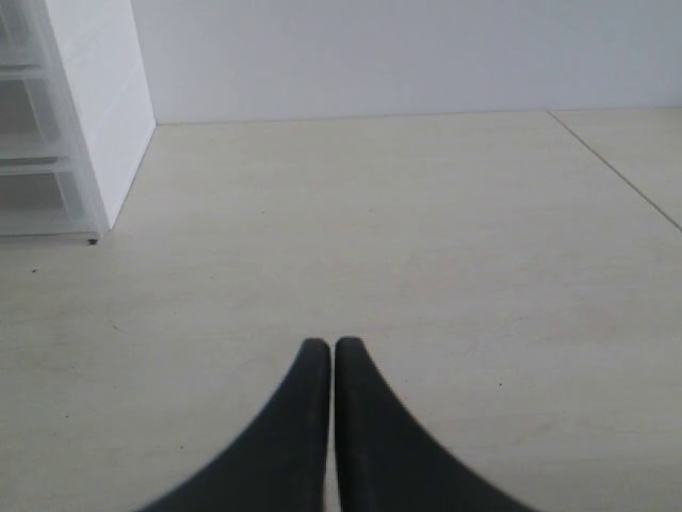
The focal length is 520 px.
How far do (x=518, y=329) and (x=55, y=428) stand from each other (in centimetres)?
30.2

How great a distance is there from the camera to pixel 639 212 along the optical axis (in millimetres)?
502

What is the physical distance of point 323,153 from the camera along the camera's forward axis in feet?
1.979

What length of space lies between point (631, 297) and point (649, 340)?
0.151ft

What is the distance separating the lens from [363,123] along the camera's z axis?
672 millimetres

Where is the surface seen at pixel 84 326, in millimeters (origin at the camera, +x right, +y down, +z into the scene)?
(-179, 65, 373)

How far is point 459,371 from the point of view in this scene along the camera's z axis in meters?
0.342

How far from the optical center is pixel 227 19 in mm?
591

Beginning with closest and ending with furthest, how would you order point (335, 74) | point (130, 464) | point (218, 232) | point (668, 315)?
point (130, 464) < point (668, 315) < point (218, 232) < point (335, 74)

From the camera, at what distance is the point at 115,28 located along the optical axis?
1.668 ft

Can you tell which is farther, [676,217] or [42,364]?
[676,217]

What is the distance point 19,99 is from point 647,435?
47.3cm

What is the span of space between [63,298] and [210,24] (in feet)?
1.147

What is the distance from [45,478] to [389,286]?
25.0 centimetres

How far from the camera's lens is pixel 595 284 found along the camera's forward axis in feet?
1.364

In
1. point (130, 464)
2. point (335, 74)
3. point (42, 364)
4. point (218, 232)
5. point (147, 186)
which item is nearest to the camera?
point (130, 464)

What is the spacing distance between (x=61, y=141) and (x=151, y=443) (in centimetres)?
24.8

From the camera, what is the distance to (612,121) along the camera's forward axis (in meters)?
0.680

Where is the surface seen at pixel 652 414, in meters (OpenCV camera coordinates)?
(0.187, 0.108, 0.317)

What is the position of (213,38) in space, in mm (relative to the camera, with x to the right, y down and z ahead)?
(-143, -223, 603)

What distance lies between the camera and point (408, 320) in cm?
38.0

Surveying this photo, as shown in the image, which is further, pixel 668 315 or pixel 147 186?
pixel 147 186

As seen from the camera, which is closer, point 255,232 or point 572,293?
point 572,293
